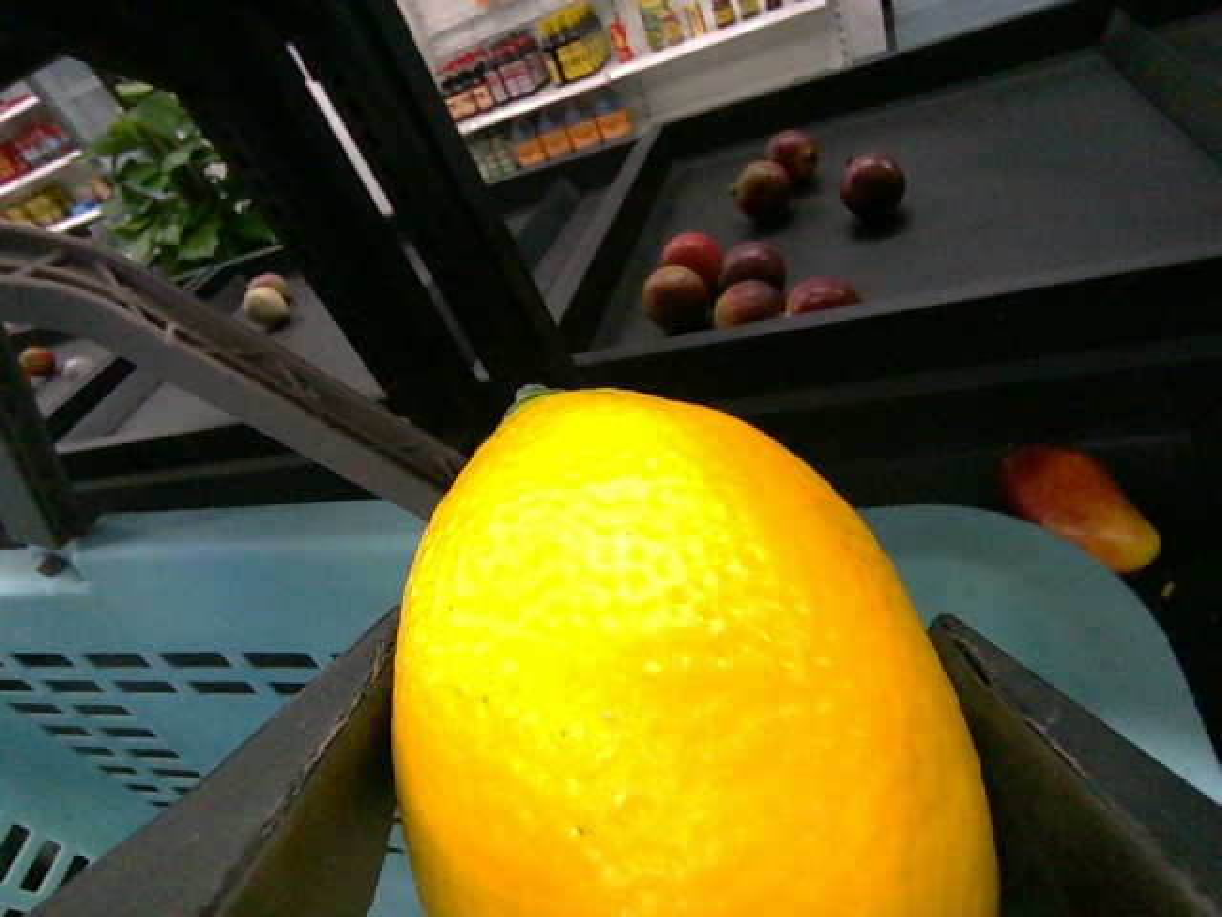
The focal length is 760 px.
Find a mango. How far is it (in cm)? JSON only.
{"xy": [688, 633], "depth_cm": 6.7}
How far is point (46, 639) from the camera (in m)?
0.23
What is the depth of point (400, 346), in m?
0.79
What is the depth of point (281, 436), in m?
0.15
